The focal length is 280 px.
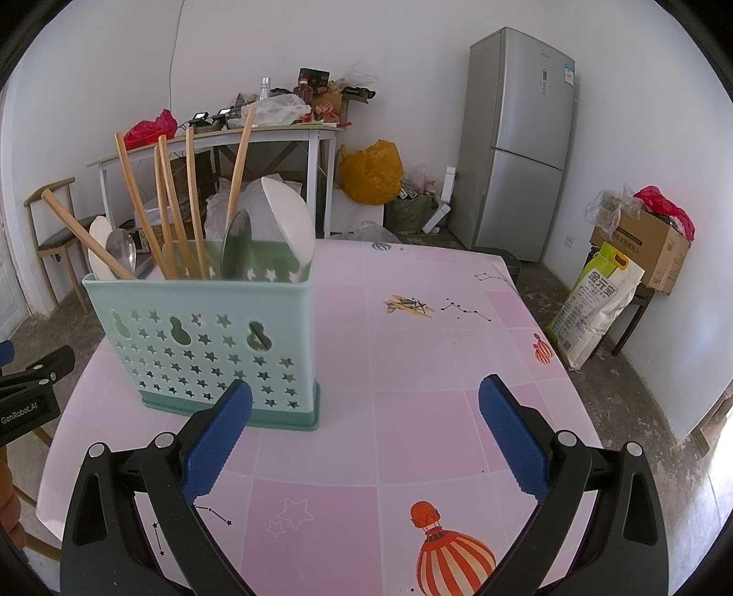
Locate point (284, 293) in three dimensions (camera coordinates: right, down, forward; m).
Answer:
(-0.043, -0.006, 0.149)

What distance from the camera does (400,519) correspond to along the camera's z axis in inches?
6.46

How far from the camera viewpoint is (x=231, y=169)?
6.005ft

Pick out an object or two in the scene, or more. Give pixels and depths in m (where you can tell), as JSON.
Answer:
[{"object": "cardboard box", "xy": [642, 248]}, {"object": "caddy", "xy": [206, 349], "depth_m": 0.171}, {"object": "refrigerator", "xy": [518, 138], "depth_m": 1.324}]

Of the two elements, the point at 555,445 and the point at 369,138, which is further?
the point at 369,138

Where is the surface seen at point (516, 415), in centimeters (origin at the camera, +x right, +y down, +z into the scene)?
(4.7, 3.4, 7.3)

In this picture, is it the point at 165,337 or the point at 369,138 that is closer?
the point at 165,337

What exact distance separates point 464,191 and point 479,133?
456 mm

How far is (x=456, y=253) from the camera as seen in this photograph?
0.573m

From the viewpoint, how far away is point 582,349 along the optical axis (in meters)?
0.907

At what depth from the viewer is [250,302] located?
152 mm

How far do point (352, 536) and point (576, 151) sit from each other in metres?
2.205

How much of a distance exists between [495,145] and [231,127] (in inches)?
57.19

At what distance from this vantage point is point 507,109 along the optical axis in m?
1.226

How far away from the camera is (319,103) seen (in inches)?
57.53

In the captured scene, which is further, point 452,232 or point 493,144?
point 452,232

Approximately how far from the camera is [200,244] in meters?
0.189

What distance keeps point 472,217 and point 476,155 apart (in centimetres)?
44.3
